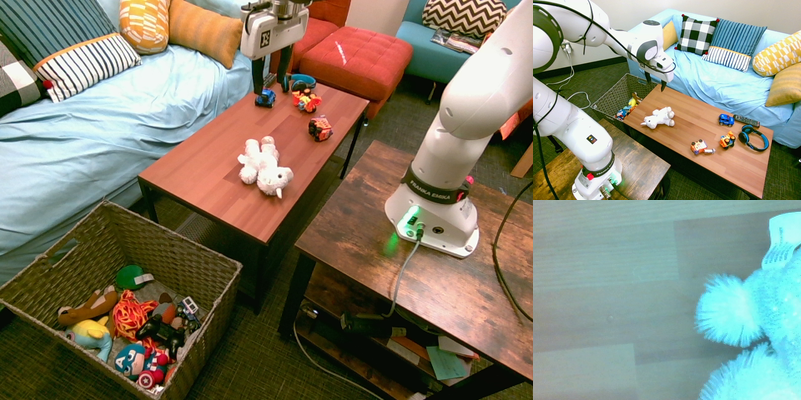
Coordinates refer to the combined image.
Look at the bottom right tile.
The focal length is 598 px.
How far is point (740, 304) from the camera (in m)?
0.414
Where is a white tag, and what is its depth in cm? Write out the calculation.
Position in the image: (783, 238)
Edges: (780, 265), (790, 213)
Size in the image = sqrt((790 - 780)**2 + (265 - 213)**2) = 53 px
True size ~ 3.8 cm
Distance from the camera = focal length * true size / size in the image = 598 * 3.8 / 53 = 42.9 cm
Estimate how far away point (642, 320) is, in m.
0.450
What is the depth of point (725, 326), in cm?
41.4
